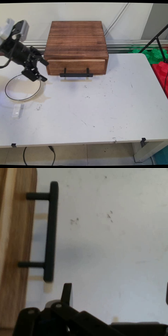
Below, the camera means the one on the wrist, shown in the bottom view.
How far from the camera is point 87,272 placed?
393mm

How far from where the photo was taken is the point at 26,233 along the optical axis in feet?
1.237

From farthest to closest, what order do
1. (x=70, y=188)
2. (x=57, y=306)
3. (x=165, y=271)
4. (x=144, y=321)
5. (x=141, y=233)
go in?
(x=70, y=188) → (x=141, y=233) → (x=165, y=271) → (x=144, y=321) → (x=57, y=306)

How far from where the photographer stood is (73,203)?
44.6cm

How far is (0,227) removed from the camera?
29.2 centimetres

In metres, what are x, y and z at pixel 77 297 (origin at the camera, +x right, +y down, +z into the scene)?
(-0.012, 0.081, 0.378)

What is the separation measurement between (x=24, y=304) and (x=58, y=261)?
97 mm

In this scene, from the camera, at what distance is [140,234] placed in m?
0.412

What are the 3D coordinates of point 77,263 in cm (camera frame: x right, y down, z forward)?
(-1.3, 2.2, 40.0)

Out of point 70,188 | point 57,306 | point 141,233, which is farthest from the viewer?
point 70,188

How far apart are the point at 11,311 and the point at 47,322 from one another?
0.207 meters

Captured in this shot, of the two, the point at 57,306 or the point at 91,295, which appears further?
the point at 91,295

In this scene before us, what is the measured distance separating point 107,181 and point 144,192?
3.21 inches

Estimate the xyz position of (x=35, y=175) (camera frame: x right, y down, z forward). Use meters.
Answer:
(-0.103, -0.163, 0.449)

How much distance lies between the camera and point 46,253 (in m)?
0.330

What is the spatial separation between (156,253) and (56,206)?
0.201 meters

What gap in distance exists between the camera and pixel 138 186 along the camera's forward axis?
0.451 meters

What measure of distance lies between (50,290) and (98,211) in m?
0.185

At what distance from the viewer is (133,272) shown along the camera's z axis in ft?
1.272

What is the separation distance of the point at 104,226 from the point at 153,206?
0.108 meters

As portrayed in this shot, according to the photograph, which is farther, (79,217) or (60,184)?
(60,184)

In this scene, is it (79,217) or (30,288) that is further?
(79,217)

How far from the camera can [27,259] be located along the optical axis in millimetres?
380
